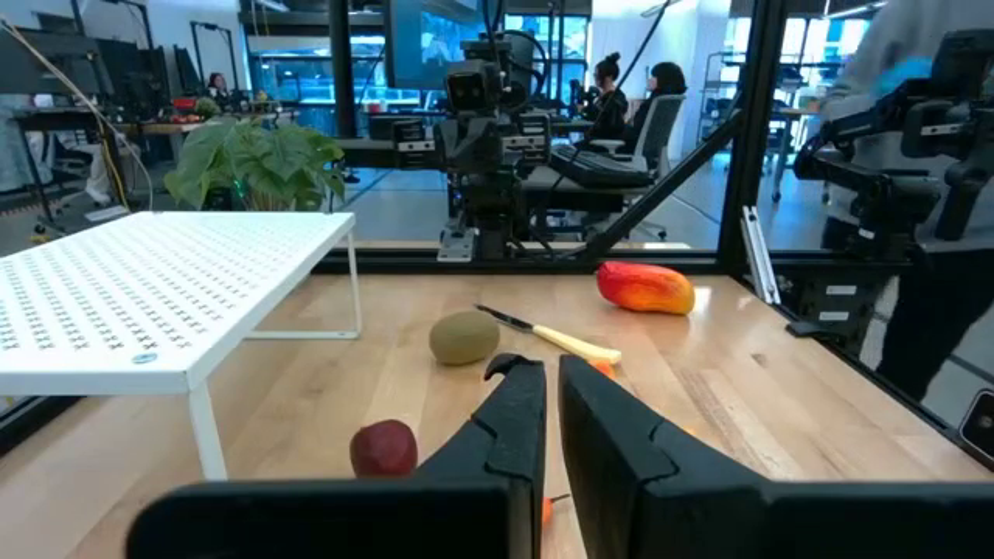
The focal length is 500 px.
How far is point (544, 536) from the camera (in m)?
0.304
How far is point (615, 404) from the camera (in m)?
0.080
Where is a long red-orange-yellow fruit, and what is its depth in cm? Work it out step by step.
Position in the image: (640, 286)
Edges: (599, 284), (693, 292)
Span in pixels = sqrt((693 - 599)^2 + (292 - 284)^2) = 94 px
Physical span ≈ 11.3 cm
Distance from the camera = focal length * physical span / span in pixels = 500 * 11.3 / 94 = 60.1 cm
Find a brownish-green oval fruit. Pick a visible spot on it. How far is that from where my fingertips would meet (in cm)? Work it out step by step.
Where the fingertips would meet: at (547, 372), depth ≈ 11.0 cm
Brownish-green oval fruit: at (463, 339), depth ≈ 49.0 cm
Forward = object depth - fingertip depth = 49.0 - 11.0 = 38.0 cm
Right of the fingertips ≈ -4.6 cm
Down from the fingertips ≈ 3.4 cm
Distance = sqrt(forward^2 + right^2 + down^2) = sqrt(38.0^2 + (-4.6)^2 + 3.4^2) = 38.4 cm
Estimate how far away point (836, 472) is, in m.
0.358
